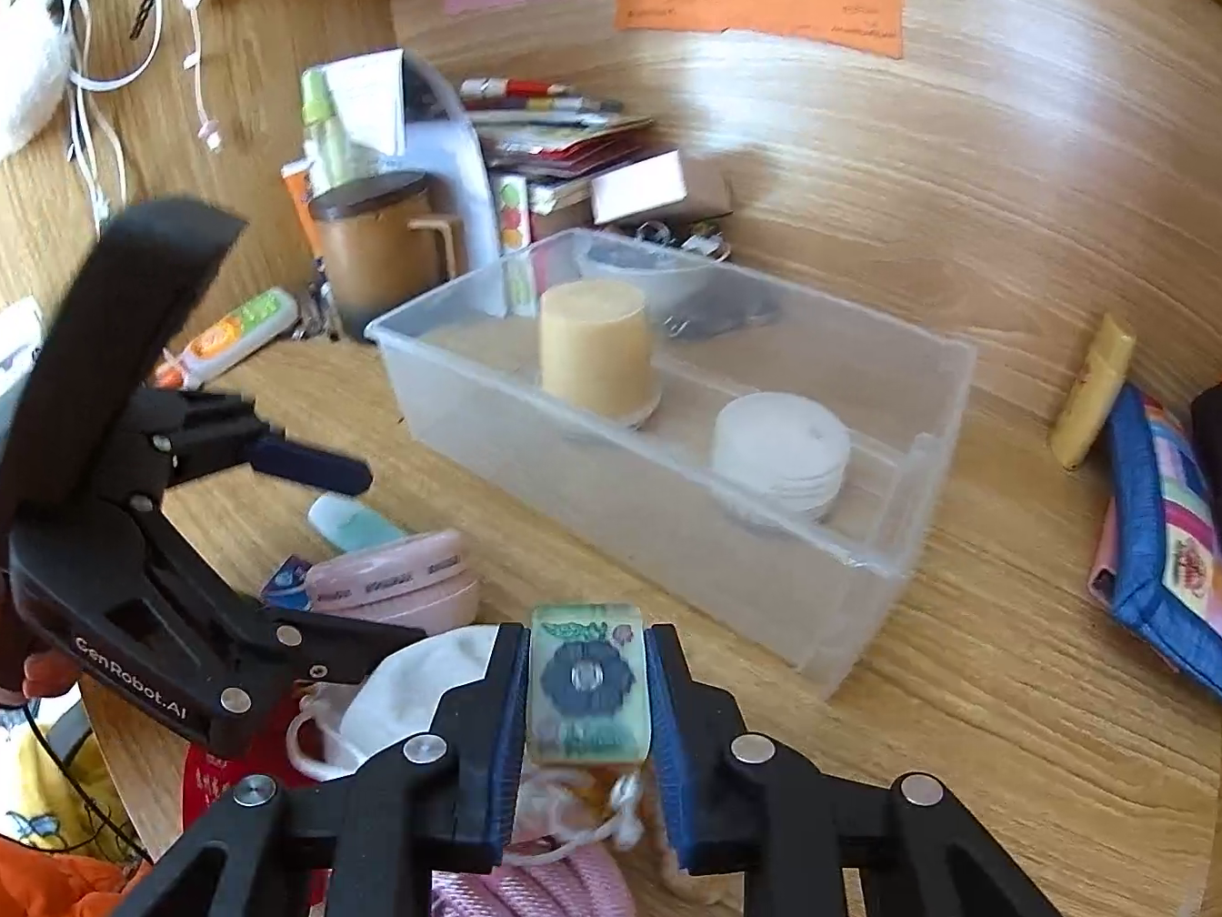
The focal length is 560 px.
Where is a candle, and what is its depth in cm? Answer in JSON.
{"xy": [595, 351], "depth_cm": 26.3}
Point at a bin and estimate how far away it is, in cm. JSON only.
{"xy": [682, 483], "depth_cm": 17.3}
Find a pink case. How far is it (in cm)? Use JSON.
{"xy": [400, 583], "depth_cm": 17.2}
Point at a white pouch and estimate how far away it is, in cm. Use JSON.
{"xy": [418, 692], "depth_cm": 13.5}
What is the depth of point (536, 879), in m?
0.136
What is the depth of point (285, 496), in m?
0.283
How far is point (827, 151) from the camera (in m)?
0.291
